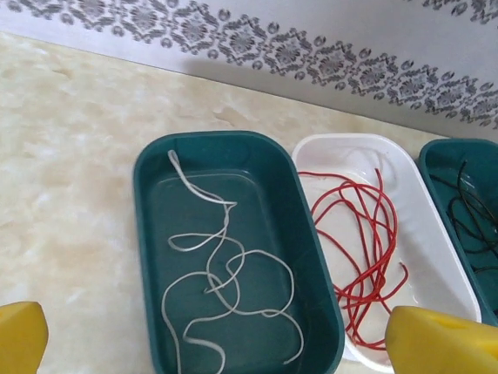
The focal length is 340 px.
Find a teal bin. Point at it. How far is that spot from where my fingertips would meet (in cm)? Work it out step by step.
Where the fingertips would meet: pixel (216, 321), depth ≈ 9.4 cm
Teal bin: pixel (241, 166), depth ≈ 40.1 cm
Ahead = object depth - fingertip depth = 40.1 - 9.4 = 30.7 cm
Right of the fingertips ≈ 3.2 cm
Down from the fingertips ≈ -6.9 cm
Total distance = √(ahead² + right² + down²) = √(30.7² + 3.2² + (-6.9)²) = 31.6 cm
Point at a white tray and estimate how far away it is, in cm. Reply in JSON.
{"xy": [437, 285], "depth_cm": 37.1}
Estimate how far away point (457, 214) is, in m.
0.465
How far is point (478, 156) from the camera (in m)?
0.463
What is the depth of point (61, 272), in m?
0.326
